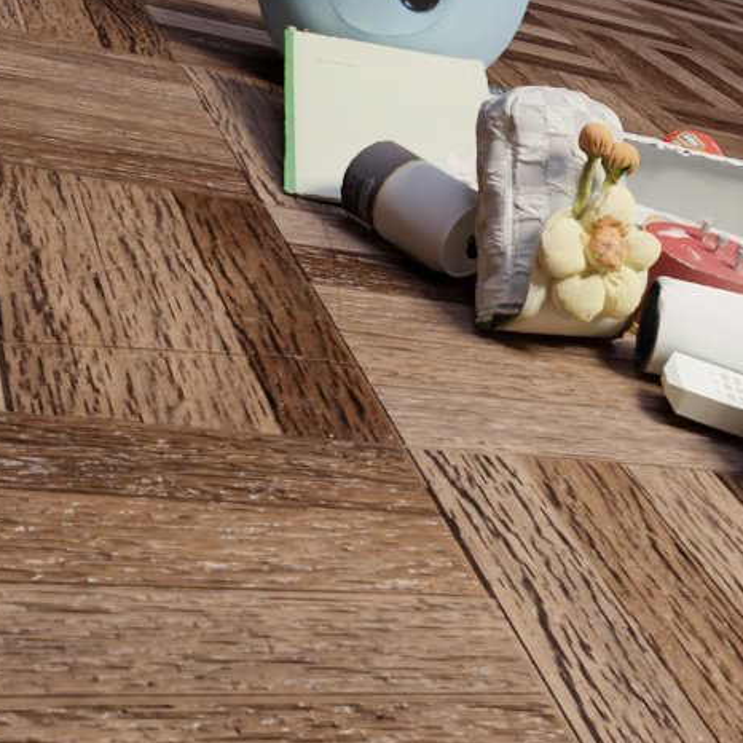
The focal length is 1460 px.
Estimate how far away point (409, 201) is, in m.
1.01
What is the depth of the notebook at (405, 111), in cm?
120.7
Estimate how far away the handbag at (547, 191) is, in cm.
97.9
